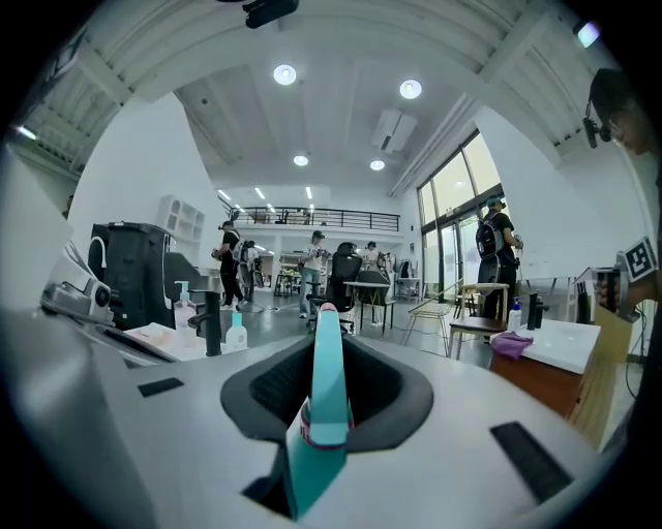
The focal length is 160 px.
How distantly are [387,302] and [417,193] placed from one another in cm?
549.0

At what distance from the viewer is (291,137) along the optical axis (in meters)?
4.462

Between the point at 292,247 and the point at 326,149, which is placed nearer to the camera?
the point at 326,149

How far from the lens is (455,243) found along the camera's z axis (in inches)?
142.74

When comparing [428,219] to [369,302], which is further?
[428,219]

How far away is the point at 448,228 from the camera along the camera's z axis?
12.814 feet

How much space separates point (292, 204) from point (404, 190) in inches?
191.07

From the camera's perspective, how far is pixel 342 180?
6046 mm

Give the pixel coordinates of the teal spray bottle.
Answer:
(326, 387)

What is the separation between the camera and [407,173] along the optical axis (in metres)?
4.836

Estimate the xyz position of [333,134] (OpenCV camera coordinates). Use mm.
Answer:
(62, -4230, 4366)

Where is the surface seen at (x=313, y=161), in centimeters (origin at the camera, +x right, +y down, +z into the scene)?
(-71.6, -403.6, 565.3)

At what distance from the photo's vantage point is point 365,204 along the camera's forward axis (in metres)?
6.476

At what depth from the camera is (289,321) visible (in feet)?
7.370

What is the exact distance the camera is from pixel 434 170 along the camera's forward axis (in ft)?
14.035

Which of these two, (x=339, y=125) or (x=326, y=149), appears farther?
(x=326, y=149)

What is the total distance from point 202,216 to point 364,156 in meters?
5.587

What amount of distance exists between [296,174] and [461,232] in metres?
6.048
